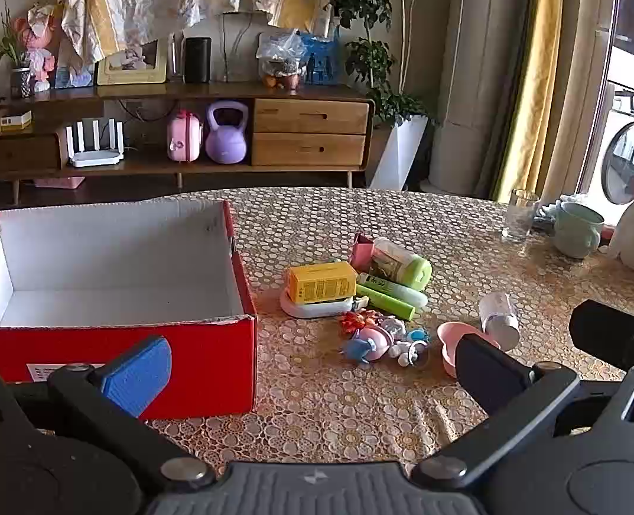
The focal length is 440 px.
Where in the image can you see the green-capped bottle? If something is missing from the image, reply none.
[401, 266]
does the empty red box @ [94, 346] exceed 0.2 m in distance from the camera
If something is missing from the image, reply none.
Yes.
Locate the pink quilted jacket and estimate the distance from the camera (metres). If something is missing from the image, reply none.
none
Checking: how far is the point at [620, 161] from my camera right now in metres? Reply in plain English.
From the lens, the point at [620, 161] is about 1.938 m away.
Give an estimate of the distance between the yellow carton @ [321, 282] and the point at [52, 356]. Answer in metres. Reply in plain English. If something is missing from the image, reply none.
From the yellow carton @ [321, 282] to the point at [52, 356] it is 0.288 m.
